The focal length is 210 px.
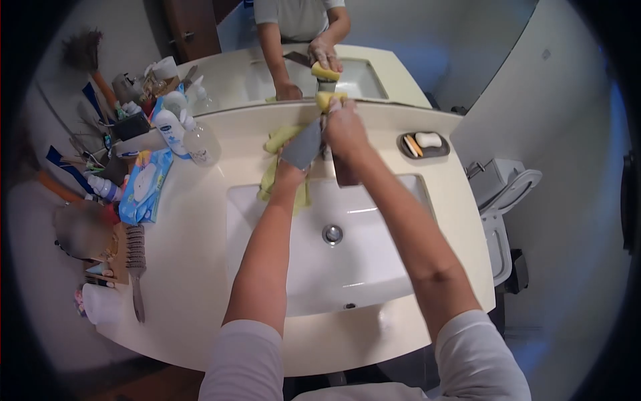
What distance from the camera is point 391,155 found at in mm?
544

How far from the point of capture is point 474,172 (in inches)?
33.30

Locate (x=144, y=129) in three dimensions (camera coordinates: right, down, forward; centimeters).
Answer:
(-48.3, -19.8, 37.2)

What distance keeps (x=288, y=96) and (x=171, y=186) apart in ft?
1.352

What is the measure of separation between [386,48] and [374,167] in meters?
2.211

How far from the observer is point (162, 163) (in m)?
0.401

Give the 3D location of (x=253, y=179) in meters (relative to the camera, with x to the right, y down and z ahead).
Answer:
(-0.173, -0.056, 0.491)

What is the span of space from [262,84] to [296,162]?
683 millimetres

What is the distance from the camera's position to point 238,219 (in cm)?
47.2

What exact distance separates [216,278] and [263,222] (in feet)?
0.587

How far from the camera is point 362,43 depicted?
182.2 centimetres

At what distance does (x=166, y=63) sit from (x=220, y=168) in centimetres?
71.9

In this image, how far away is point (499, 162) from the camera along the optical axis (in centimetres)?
78.2

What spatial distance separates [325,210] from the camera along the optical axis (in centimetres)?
60.1

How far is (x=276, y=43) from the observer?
1.809 ft

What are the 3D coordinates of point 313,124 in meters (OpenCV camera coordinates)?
(-0.017, -0.141, 0.357)

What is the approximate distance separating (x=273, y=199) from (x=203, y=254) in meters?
0.206

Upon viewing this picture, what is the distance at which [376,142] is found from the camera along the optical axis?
55.3 cm
